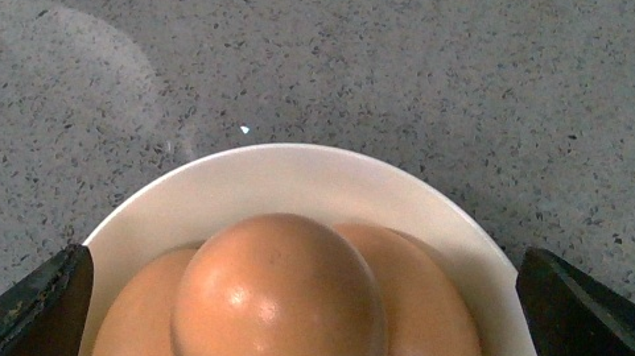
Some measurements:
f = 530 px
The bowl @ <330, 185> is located 0.051 m from the end effector's fingertips.
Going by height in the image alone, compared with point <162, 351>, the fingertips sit higher.
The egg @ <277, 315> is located 0.014 m from the end effector's fingertips.
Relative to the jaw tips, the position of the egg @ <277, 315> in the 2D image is lower.
